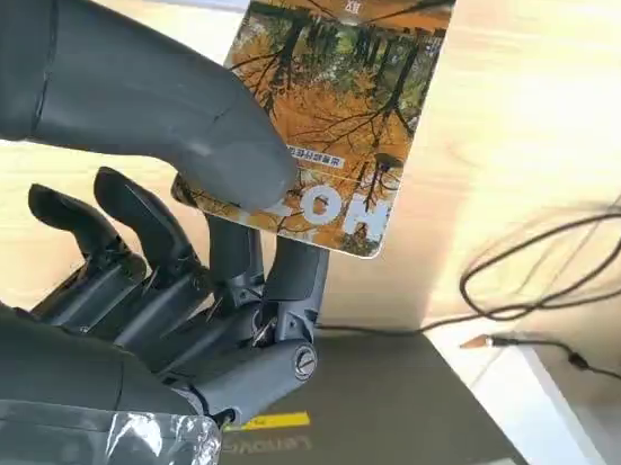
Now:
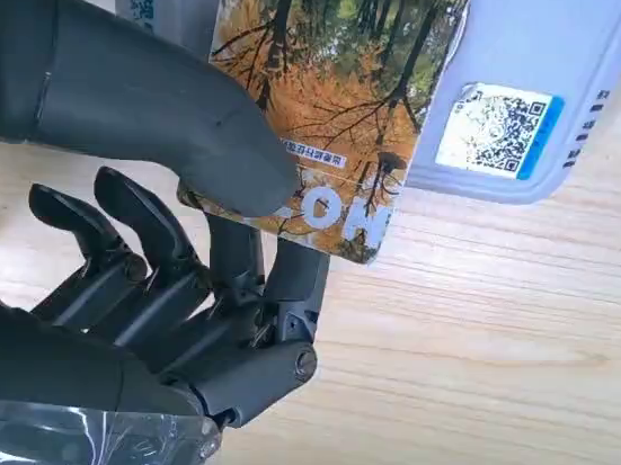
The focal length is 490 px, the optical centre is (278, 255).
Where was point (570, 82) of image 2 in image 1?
out of view
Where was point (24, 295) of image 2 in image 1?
out of view
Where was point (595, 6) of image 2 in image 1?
out of view
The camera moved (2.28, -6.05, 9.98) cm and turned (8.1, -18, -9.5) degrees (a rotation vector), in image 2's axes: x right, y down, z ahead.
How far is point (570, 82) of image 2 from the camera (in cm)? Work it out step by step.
Match in image 1: out of view, so can't triangulate
Estimated depth ≈ 11.0 cm
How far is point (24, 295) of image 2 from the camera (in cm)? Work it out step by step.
Match in image 1: out of view, so can't triangulate
Estimated depth ≈ 23.2 cm
